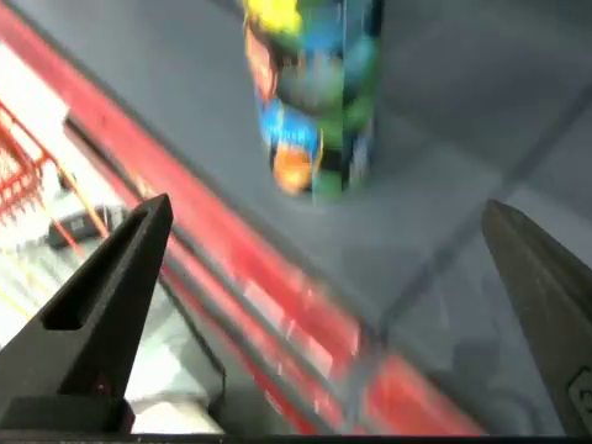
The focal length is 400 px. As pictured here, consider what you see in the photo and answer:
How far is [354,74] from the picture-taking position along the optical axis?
18.5cm

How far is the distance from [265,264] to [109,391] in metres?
0.176

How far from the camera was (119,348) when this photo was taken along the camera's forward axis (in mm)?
87

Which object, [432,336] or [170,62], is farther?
[170,62]

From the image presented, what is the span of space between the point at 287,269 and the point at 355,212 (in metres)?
0.056

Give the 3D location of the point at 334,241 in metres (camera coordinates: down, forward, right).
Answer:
(0.012, 0.248, 0.024)

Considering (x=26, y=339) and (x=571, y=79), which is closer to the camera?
(x=26, y=339)

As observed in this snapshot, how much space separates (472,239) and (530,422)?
9.8cm

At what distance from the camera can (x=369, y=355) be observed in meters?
0.226

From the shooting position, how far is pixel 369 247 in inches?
9.60

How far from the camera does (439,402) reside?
20.0 centimetres

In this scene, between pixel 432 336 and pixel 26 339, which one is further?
pixel 432 336

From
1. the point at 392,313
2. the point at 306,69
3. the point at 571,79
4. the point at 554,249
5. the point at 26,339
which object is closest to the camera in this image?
the point at 26,339

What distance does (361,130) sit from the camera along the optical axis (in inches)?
8.79

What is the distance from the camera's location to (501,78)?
12.22 inches

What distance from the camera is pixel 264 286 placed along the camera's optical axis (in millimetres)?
270

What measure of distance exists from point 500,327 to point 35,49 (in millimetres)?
444

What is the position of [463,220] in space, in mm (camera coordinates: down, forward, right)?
(-1, 247, 102)

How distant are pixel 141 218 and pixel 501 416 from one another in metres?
0.187

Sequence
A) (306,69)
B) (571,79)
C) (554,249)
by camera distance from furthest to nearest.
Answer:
1. (571,79)
2. (306,69)
3. (554,249)

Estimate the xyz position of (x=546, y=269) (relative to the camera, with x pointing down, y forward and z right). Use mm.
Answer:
(11, 89, 56)

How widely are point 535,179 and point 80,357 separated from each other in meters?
0.273

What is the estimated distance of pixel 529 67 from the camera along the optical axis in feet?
1.032
